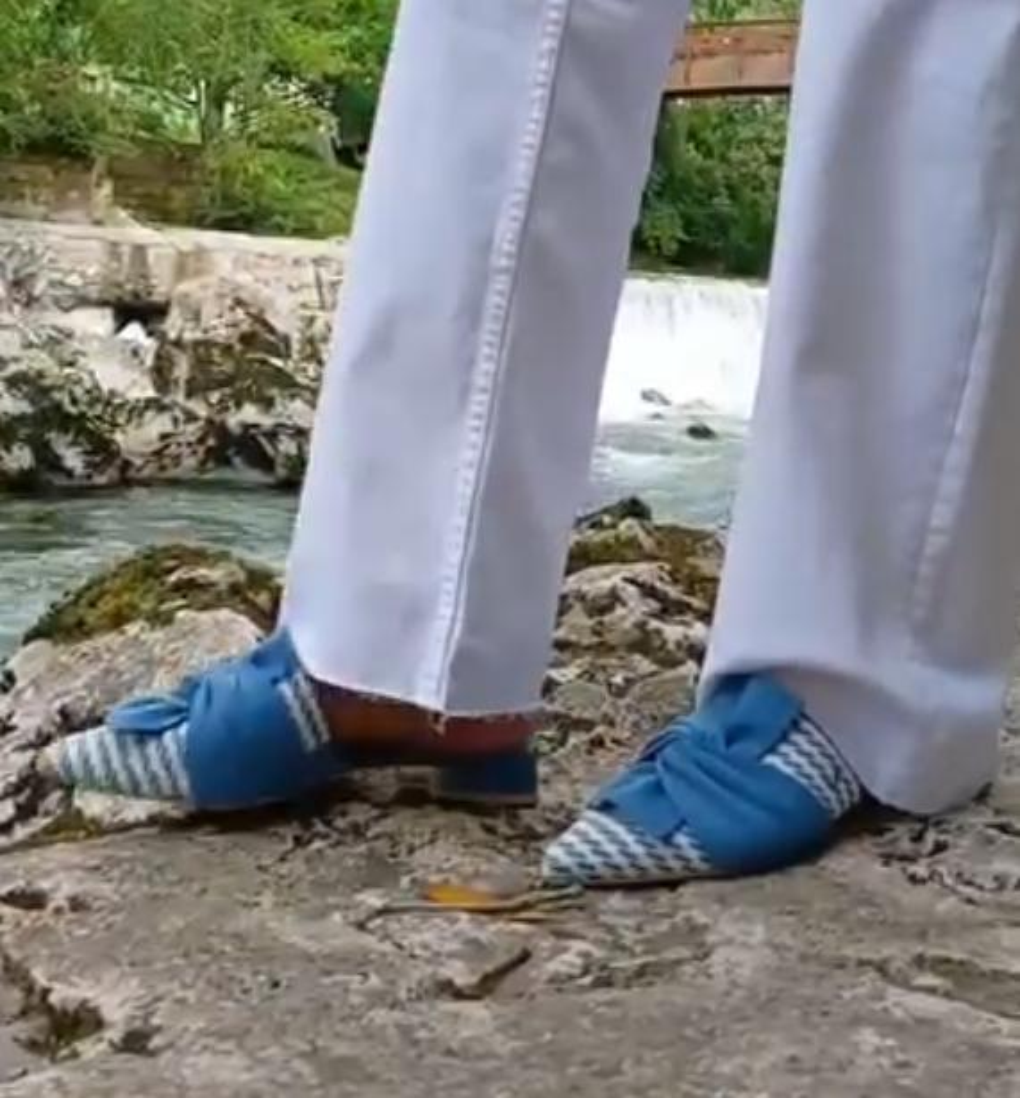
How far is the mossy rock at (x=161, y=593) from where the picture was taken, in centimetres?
Approximately 249.1 centimetres
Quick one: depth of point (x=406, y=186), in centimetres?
Approximately 218.1 centimetres
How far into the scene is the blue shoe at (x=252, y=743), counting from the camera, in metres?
Approximately 2.209 metres
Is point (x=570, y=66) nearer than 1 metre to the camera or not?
No
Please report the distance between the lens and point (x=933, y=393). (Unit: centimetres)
Approximately 217.1 centimetres
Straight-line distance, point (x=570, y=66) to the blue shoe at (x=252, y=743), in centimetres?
Approximately 42.8 centimetres
